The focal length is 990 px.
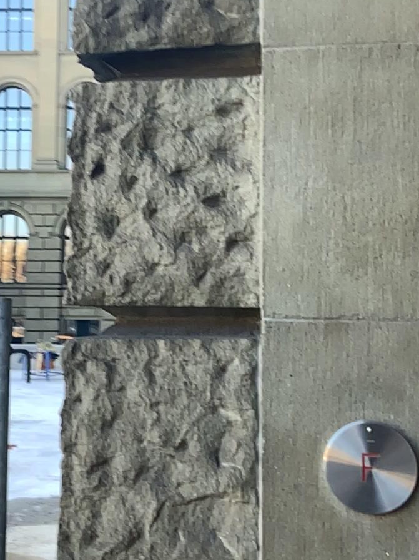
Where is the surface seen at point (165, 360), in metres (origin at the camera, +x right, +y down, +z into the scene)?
(-0.08, 0.15, 1.90)

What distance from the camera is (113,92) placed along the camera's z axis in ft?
6.41

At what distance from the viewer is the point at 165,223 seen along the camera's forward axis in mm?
1914

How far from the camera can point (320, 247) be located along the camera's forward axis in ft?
5.97

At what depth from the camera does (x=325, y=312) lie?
1.81 m

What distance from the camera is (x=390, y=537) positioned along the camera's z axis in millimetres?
1778

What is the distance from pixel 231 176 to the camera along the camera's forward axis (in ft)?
6.23

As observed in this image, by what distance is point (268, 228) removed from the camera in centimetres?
184

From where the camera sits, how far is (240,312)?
1900mm

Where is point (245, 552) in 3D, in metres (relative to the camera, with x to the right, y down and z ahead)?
(0.07, 0.50, 1.88)

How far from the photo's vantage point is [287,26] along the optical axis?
6.05ft

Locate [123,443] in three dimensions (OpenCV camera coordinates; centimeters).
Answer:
(-16, 31, 190)
